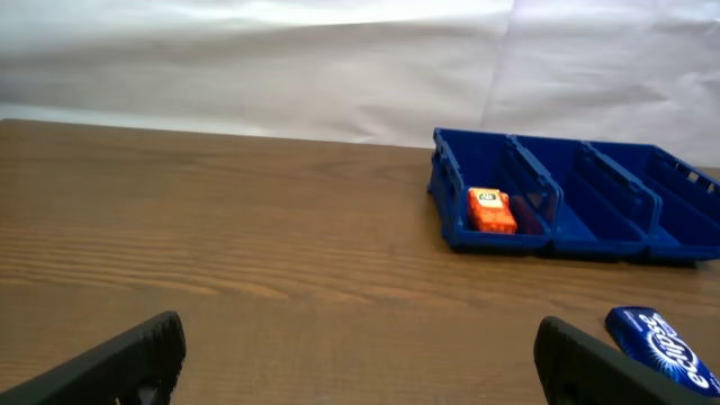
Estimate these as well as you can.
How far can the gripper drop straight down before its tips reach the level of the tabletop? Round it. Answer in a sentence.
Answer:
The drop is 16 centimetres.
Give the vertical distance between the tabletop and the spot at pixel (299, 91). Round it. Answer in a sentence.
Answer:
Its height is 8 centimetres.
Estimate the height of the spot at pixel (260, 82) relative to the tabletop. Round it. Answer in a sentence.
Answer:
It's 9 centimetres up.
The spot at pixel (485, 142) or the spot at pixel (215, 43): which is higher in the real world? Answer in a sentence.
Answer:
The spot at pixel (215, 43) is higher.
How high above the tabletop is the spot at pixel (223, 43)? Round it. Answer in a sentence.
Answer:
It's 14 centimetres up.
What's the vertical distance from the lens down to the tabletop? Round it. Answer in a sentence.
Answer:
It's 24 centimetres up.
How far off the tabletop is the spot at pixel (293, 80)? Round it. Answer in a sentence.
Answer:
It's 10 centimetres up.
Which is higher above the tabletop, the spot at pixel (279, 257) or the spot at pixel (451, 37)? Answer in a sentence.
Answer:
It's the spot at pixel (451, 37).
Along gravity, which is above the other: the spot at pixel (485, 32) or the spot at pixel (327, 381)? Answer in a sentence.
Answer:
It's the spot at pixel (485, 32).
